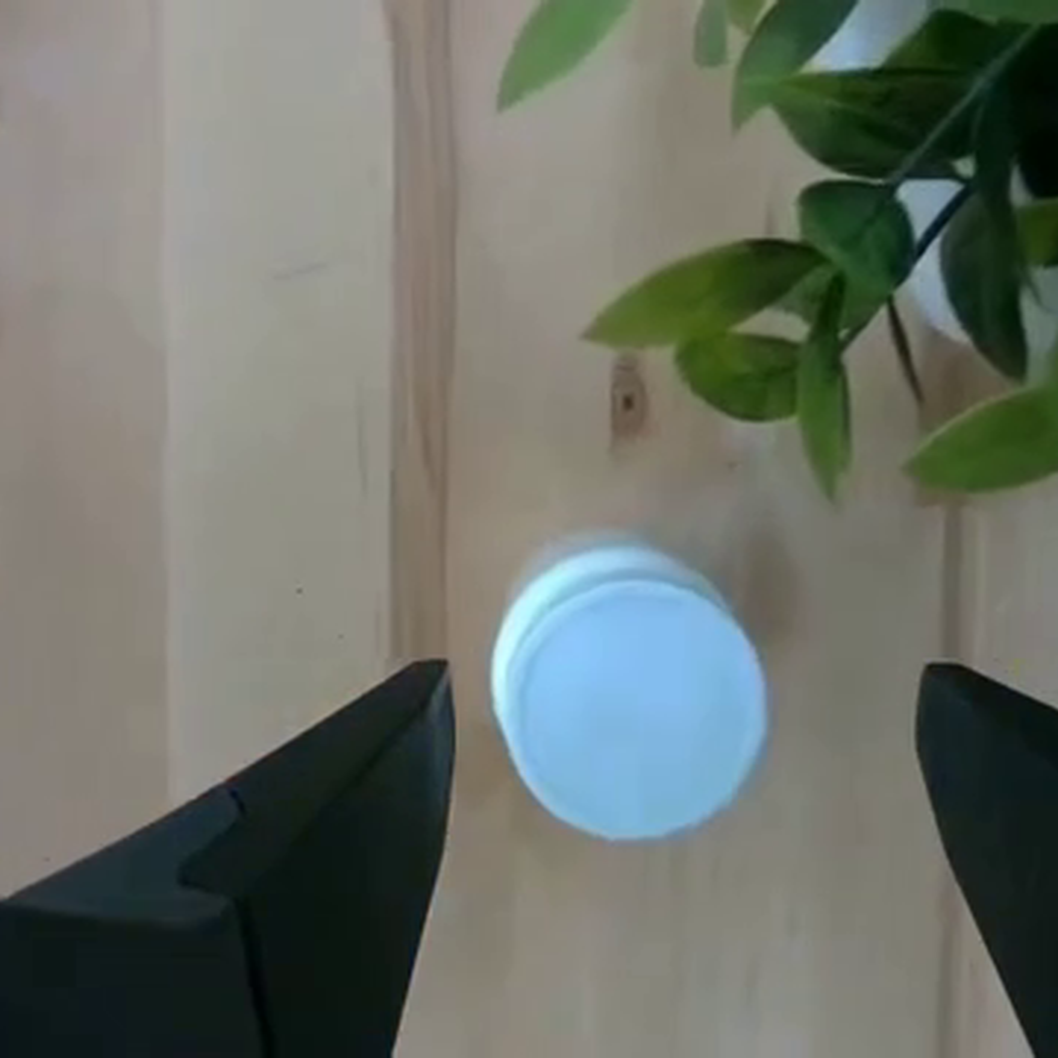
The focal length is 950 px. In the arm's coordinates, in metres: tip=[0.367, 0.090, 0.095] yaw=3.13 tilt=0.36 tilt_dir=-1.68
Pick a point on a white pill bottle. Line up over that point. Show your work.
White pill bottle: pixel (627, 706)
Where the gripper would land: (679, 685)
Offset right in the picture: about -0.007 m
Offset up in the picture: about -0.002 m
Picture right, in the arm's axes = (cos(yaw), sin(yaw)) = (cos(3.13), sin(3.13)) = (-1.000, 0.012)
Picture up, in the arm's axes = (-sin(yaw), cos(yaw)) = (-0.012, -1.000)
Move = offset right * picture right + offset up * picture up = -0.007 * (-1.000, 0.012) + (-0.002) * (-0.012, -1.000) = (0.007, 0.002) m
Target = tip + move = (0.367, 0.090) + (0.007, 0.002) = (0.374, 0.092) m
Length of the move = sqrt(0.007^2 + 0.002^2) = 0.007 m
Already lined up (within 0.02 m)? 0.007 < 0.02, so yes
